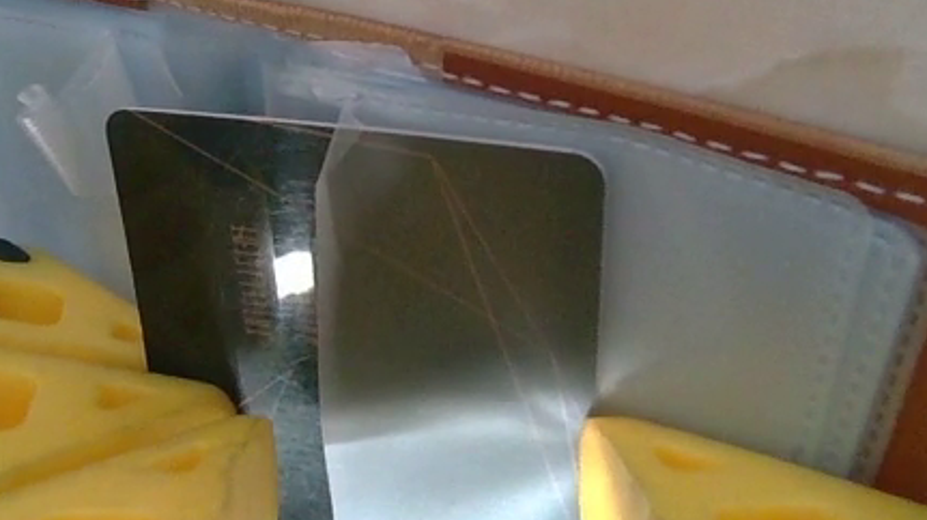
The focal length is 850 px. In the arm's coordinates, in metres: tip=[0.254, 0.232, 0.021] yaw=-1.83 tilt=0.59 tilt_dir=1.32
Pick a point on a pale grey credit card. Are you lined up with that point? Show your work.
Pale grey credit card: at (424, 390)
Going straight down, the gripper lands at: (457, 428)
Offset right in the image ≈ -0.004 m
Offset up in the image ≈ 0.004 m
Image right, in the arm's axes = (cos(yaw), sin(yaw)) = (cos(-1.83), sin(-1.83)) = (-0.256, -0.967)
Image up, in the arm's axes = (-sin(yaw), cos(yaw)) = (0.967, -0.256)
Move = offset right × image right + offset up × image up = -0.004 × (-0.256, -0.967) + 0.004 × (0.967, -0.256) = (0.005, 0.003) m
Target = tip + move = (0.254, 0.232) + (0.005, 0.003) = (0.259, 0.235) m
Length of the move = √(0.005² + 0.003²) = 0.006 m
Lined up (within 0.02 m)? 0.006 < 0.02, so yes
